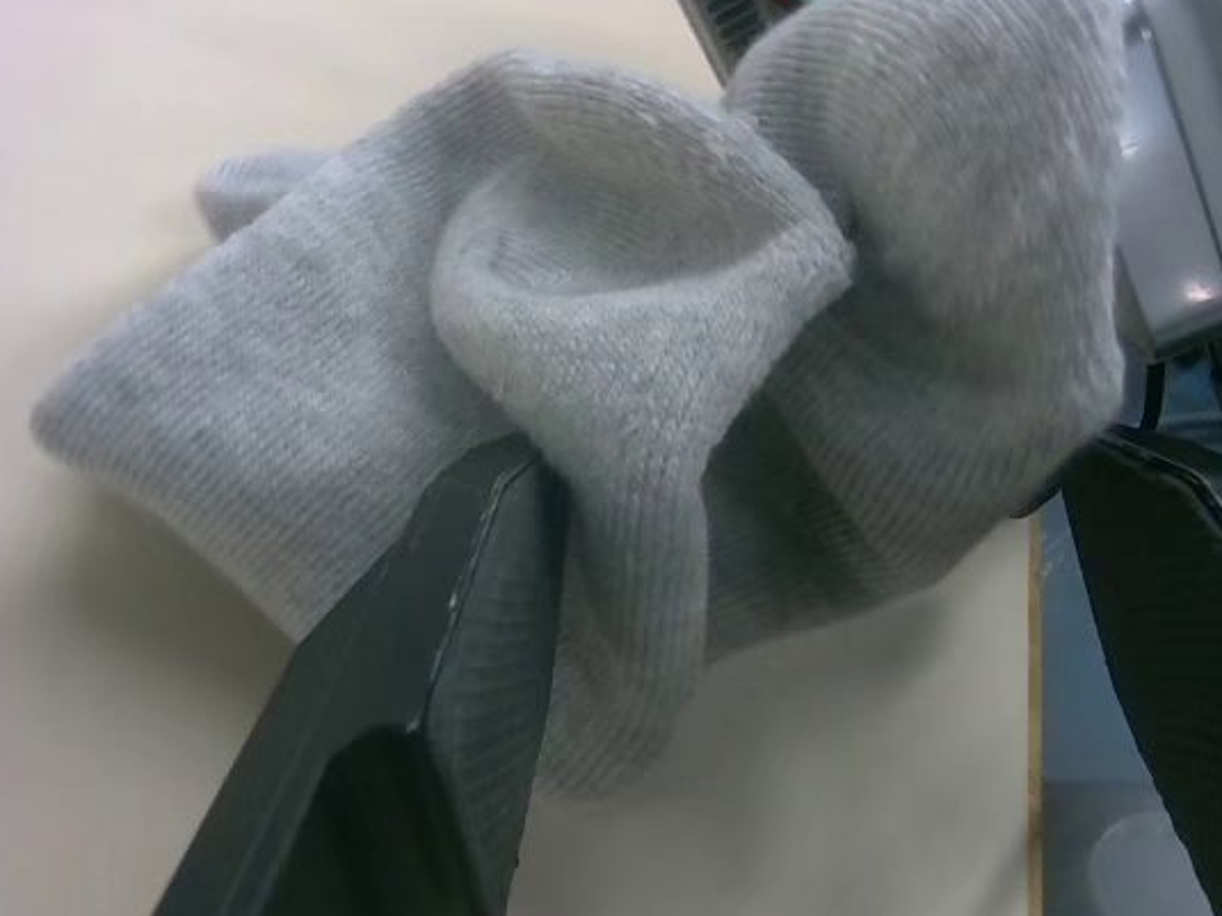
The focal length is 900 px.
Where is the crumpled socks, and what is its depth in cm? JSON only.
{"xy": [649, 375], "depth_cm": 7.8}
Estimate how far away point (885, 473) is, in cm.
8.9
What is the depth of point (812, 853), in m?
0.14
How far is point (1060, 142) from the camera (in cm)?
7.5
